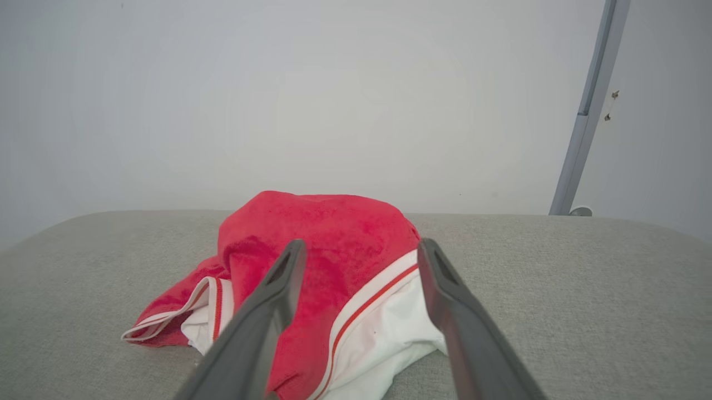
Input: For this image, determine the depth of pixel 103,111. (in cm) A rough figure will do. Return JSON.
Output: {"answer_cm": 58}
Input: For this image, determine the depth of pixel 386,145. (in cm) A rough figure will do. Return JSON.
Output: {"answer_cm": 51}
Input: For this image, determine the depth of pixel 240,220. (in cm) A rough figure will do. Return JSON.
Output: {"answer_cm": 22}
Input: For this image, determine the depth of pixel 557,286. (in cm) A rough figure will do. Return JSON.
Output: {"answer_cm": 25}
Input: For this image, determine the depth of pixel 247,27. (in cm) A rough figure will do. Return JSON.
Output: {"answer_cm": 46}
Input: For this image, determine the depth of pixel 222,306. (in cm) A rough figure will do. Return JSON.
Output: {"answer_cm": 20}
